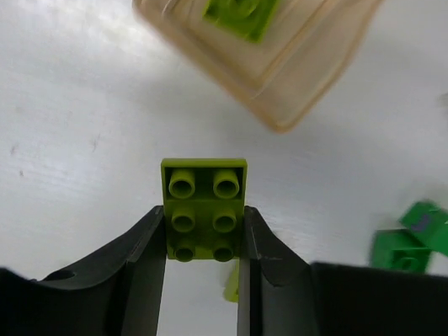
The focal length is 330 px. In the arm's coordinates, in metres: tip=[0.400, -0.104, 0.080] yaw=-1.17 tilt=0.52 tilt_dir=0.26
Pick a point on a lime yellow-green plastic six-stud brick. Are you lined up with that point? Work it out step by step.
Lime yellow-green plastic six-stud brick: at (204, 195)
Where the gripper would land: (191, 166)
Gap right in the picture ~ 0.004 m
Gap up in the picture ~ 0.015 m (measured parallel to the ground, though from here the point appears below the landing spot)
Picture right, in the arm's axes = (cos(yaw), sin(yaw)) = (cos(-1.17), sin(-1.17)) = (0.390, -0.921)
Picture up, in the arm's axes = (-sin(yaw), cos(yaw)) = (0.921, 0.390)
Move = gap right * picture right + gap up * picture up = 0.004 * (0.390, -0.921) + 0.015 * (0.921, 0.390) = (0.015, 0.002) m
Target = tip + move = (0.400, -0.104) + (0.015, 0.002) = (0.415, -0.102) m
Length of the move = sqrt(0.015**2 + 0.002**2) = 0.015 m
Lined up (within 0.02 m)? 0.015 < 0.02, so yes
